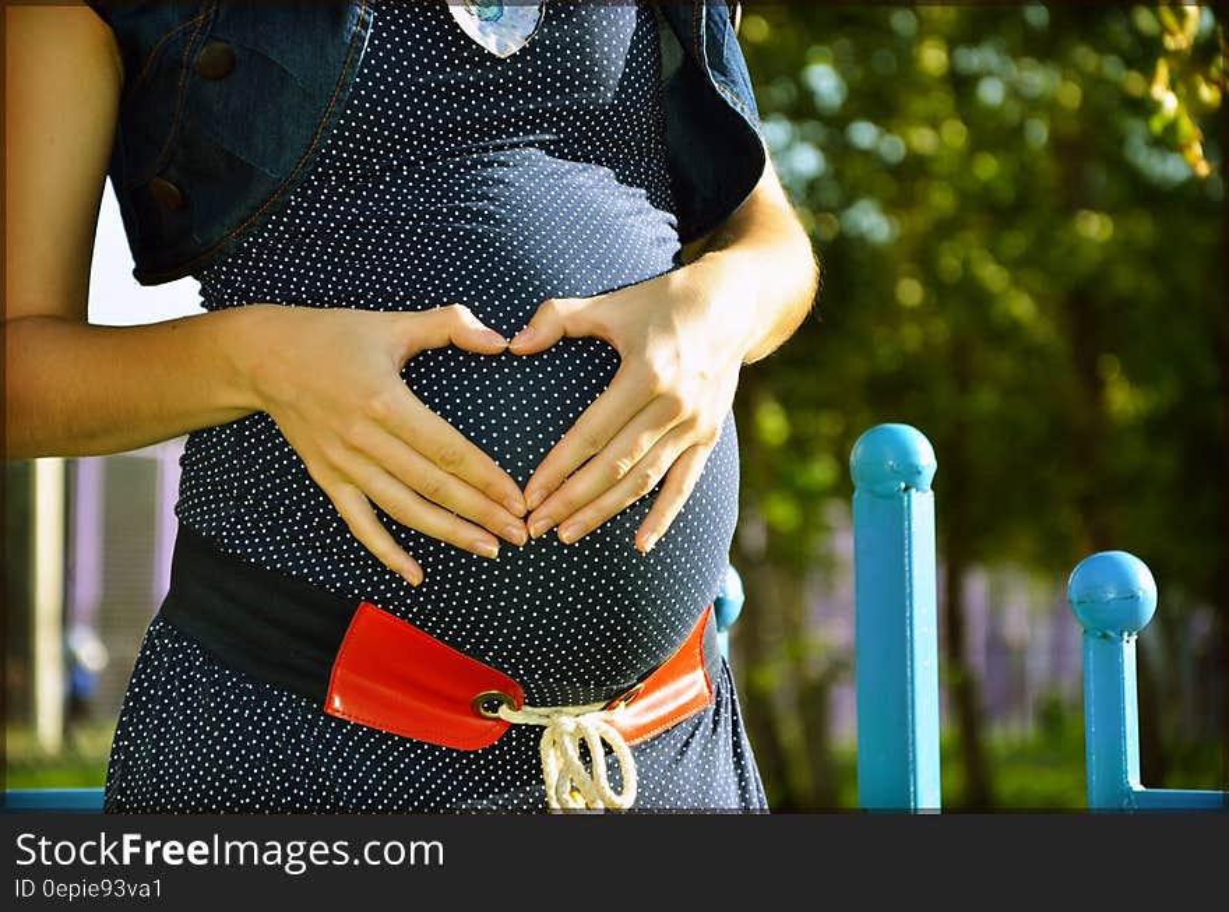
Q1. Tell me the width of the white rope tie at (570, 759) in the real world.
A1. I'd say 0.07 m.

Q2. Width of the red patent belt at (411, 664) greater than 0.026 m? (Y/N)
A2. Y

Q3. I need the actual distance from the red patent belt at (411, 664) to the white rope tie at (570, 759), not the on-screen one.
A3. It's about 0.11 m.

